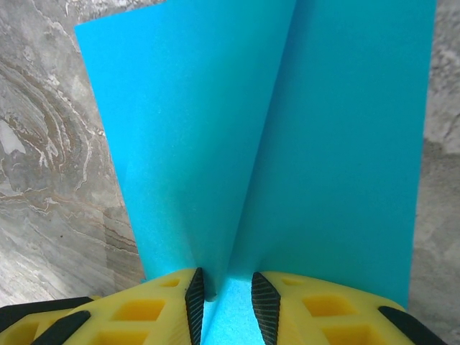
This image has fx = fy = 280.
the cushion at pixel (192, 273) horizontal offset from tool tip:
Not in frame
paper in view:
Yes
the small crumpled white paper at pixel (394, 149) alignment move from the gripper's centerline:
Not in this picture
